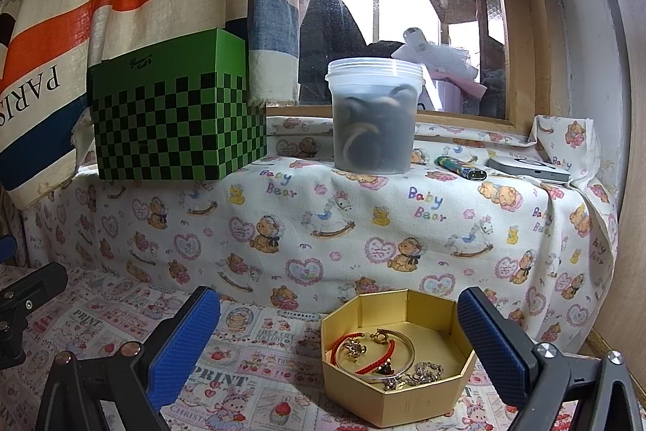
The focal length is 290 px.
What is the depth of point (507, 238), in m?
0.235
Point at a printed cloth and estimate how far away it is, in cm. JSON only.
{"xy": [288, 233], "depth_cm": 25.9}
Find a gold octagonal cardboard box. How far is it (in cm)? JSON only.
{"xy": [428, 319], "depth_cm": 24.5}
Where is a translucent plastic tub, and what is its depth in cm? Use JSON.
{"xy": [374, 93], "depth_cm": 23.1}
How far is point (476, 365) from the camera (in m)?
0.202
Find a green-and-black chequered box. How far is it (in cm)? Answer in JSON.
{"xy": [172, 114], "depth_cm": 21.1}
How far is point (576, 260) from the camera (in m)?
0.238
